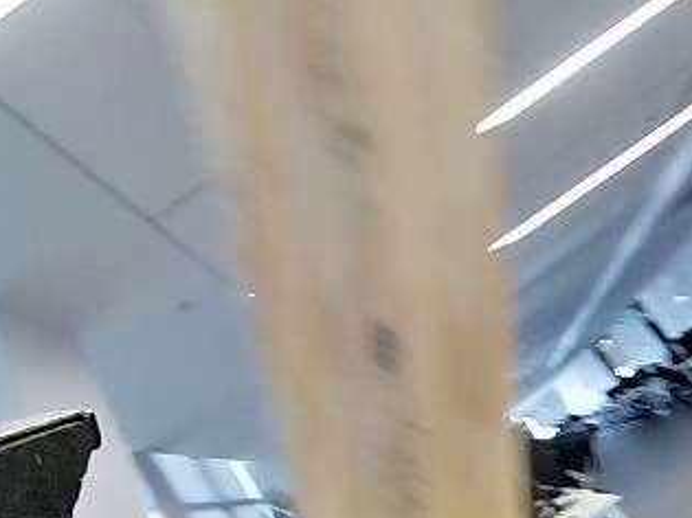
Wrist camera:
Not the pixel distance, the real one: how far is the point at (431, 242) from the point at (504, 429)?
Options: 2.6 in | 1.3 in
1.3 in
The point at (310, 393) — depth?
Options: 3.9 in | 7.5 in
3.9 in
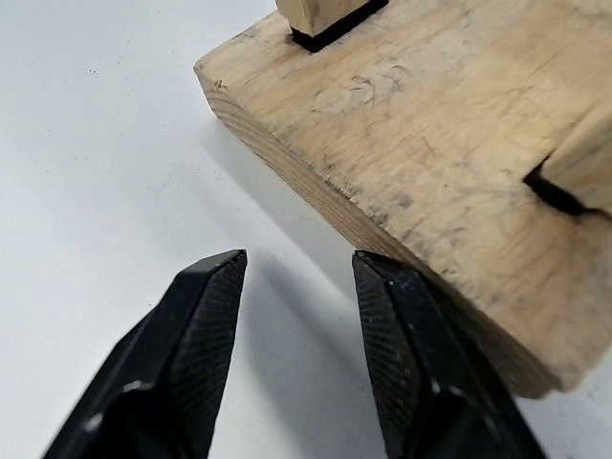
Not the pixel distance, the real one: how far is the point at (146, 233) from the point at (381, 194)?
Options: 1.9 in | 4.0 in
4.0 in
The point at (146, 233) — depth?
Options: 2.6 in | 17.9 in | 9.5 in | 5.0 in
5.0 in
